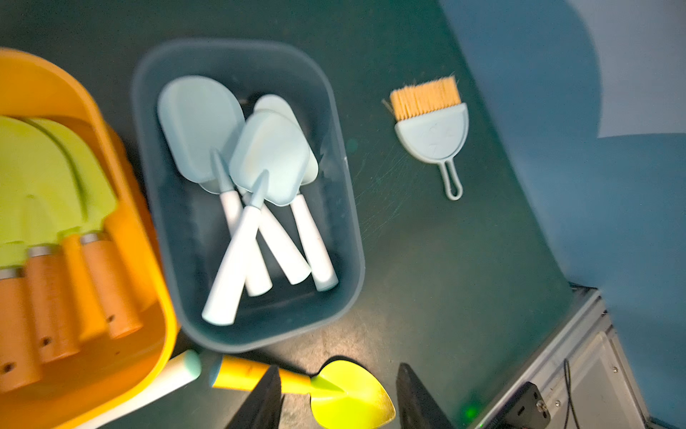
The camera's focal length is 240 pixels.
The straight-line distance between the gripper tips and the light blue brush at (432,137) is 31.1 centimetres.
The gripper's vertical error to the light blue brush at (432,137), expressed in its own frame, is 4.2 centimetres up.
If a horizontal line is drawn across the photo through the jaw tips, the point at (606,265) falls above it.
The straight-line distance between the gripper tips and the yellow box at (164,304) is 15.0 centimetres.
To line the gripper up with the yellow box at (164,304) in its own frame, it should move 12.7 centimetres left and 3.8 centimetres down.
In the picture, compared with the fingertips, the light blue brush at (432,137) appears higher.
